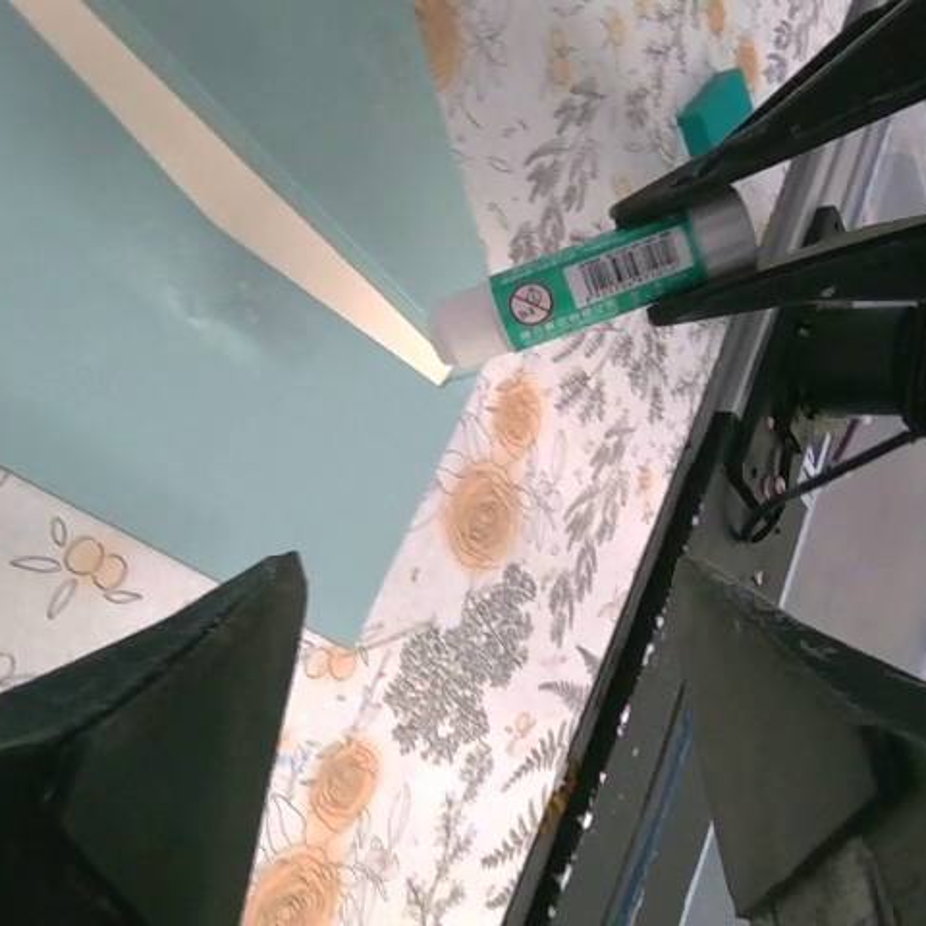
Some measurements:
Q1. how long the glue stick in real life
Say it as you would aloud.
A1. Eight centimetres

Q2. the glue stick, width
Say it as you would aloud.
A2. Two centimetres

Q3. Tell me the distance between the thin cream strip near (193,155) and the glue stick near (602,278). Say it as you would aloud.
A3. Twelve centimetres

